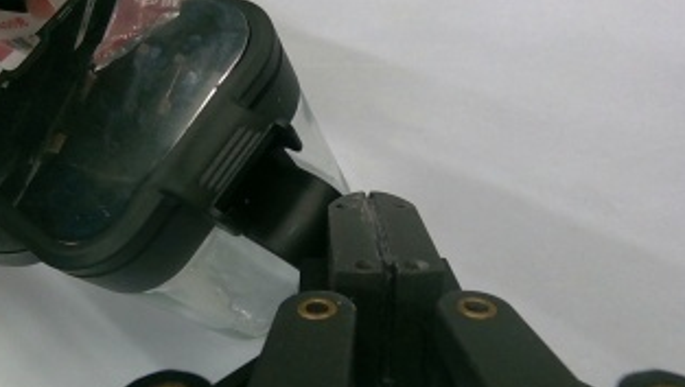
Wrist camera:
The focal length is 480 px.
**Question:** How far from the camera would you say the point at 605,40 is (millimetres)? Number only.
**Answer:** 185

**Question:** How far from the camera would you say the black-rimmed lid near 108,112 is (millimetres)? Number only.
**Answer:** 110

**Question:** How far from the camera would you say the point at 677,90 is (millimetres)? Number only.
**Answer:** 168

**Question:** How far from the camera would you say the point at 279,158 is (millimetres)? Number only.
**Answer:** 99

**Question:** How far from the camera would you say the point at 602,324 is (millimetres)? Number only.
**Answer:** 141

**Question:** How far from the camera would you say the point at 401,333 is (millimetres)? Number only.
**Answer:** 77

